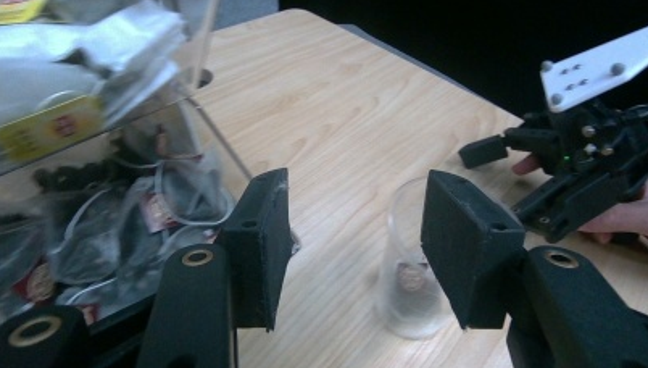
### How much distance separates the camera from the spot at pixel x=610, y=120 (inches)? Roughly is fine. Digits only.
9

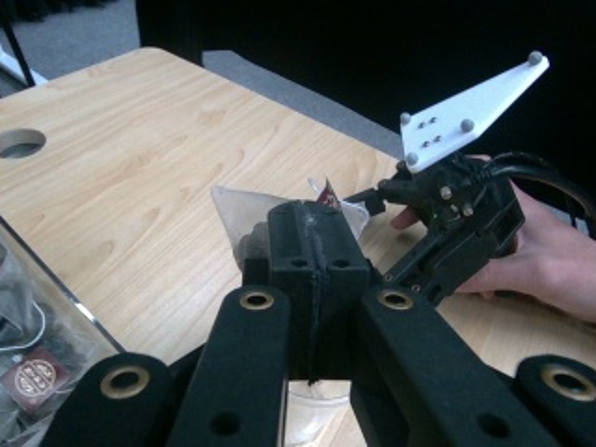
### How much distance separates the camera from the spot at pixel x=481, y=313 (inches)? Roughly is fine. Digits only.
13

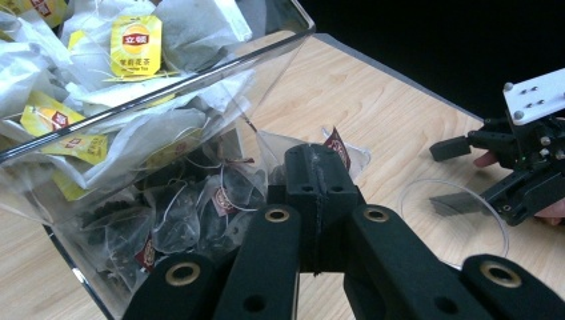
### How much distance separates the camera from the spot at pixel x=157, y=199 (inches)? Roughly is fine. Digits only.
7

